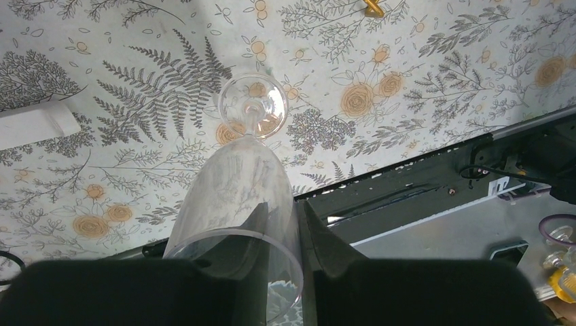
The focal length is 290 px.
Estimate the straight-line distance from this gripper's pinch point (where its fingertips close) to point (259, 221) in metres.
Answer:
0.04

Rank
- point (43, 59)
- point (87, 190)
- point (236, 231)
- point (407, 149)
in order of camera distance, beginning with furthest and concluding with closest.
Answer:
point (407, 149) → point (87, 190) → point (43, 59) → point (236, 231)

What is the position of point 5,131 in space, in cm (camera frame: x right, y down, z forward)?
(-25.7, -3.1, 26.2)

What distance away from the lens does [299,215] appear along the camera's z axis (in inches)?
4.56

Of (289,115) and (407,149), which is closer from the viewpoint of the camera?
(289,115)

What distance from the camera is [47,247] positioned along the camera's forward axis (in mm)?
362

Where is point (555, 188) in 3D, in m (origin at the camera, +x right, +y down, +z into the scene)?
(0.339, 0.029, 0.369)

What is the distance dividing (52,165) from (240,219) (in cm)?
31.1

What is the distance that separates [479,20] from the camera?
31.4 cm

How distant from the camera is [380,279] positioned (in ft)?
0.10

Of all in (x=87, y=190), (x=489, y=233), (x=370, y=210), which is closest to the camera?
(x=87, y=190)

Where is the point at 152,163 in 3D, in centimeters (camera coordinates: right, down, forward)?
(-15.5, -0.3, 32.9)

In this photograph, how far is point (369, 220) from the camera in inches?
17.59

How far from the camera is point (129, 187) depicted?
1.112ft

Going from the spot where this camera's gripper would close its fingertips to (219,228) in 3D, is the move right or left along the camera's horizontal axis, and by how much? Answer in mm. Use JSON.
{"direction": "left", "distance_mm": 21}

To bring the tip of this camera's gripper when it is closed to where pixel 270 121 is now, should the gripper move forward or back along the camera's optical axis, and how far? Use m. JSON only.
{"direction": "forward", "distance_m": 0.180}

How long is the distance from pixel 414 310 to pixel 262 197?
0.313ft

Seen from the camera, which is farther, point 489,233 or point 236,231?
point 489,233

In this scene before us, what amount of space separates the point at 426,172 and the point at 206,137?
0.31m

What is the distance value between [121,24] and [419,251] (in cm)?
54.0

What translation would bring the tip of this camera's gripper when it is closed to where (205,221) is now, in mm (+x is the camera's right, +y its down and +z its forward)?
(-28, 1, -44)

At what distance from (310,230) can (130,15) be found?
0.26 metres

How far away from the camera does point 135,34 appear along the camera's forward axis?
25.9 centimetres

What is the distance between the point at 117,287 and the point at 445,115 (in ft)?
1.36

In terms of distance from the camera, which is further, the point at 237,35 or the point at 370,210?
the point at 370,210

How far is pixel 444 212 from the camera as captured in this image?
475 mm

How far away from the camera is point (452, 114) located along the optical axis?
0.38m
